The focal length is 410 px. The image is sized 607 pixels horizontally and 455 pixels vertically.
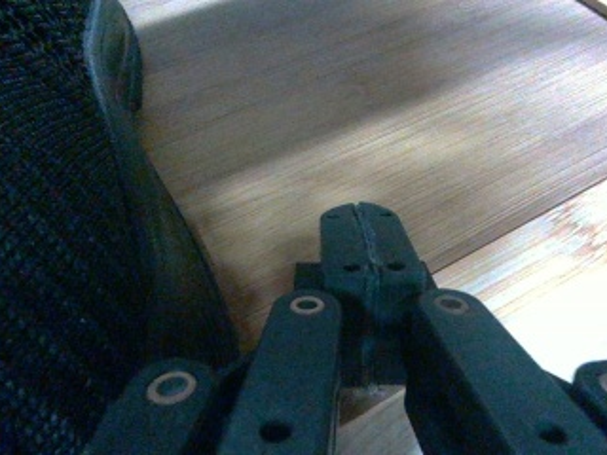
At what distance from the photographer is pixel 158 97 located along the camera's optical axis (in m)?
0.154

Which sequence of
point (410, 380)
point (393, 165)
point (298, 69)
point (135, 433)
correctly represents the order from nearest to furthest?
point (135, 433) → point (410, 380) → point (393, 165) → point (298, 69)

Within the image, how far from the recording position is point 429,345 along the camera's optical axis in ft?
0.215

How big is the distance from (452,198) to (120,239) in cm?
9.3

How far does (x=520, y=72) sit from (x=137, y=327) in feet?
0.506

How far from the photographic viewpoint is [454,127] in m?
0.139

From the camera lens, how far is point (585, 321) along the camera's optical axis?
0.344 feet

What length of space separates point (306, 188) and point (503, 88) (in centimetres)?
8.4

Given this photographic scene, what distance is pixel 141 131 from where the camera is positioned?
0.146 m

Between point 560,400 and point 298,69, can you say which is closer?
point 560,400

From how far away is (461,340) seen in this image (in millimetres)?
61

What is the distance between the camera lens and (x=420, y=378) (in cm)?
7.1

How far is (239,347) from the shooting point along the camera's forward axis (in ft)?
0.299

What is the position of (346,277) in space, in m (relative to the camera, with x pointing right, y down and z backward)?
(0.008, 0.009, -0.076)

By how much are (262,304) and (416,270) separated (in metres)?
0.046

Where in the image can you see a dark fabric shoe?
(12, 236)

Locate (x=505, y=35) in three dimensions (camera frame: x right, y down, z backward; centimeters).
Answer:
(8.1, -7.7, -16.2)

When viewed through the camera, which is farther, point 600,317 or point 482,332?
point 600,317
